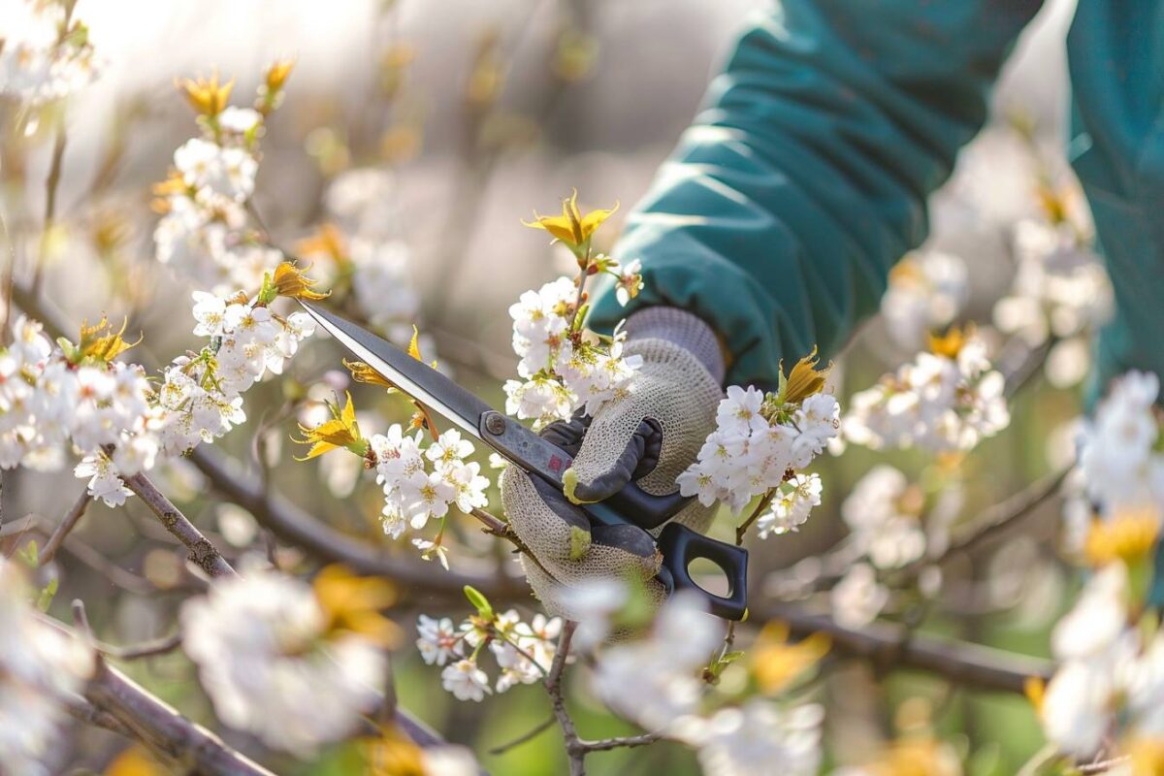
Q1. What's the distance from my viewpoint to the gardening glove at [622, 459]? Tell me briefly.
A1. It's 723 mm away.

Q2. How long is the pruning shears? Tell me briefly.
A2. Around 227 mm, longest side.

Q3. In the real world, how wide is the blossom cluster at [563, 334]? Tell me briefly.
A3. Around 56 mm across.

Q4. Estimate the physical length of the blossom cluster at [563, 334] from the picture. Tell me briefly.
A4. I'd guess 95 mm.

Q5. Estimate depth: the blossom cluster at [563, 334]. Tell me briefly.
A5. Looks like 701 mm.

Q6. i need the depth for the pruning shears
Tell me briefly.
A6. The camera is 728 mm from the pruning shears.

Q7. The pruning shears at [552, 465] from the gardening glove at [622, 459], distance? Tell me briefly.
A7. My estimate is 30 mm.

